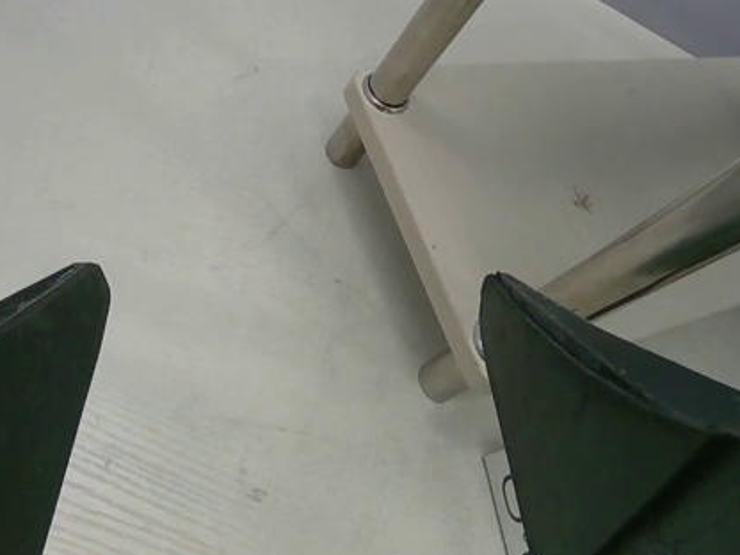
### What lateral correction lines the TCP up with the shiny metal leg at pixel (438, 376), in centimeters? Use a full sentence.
I need to move sideways to line up with the shiny metal leg at pixel (438, 376), and the move is 7.2 centimeters to the right.

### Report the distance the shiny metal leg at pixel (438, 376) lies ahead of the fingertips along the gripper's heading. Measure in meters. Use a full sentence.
The fingertips would draw even with the shiny metal leg at pixel (438, 376) after a forward move of 0.092 meters.

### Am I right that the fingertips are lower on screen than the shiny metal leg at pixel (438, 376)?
No.

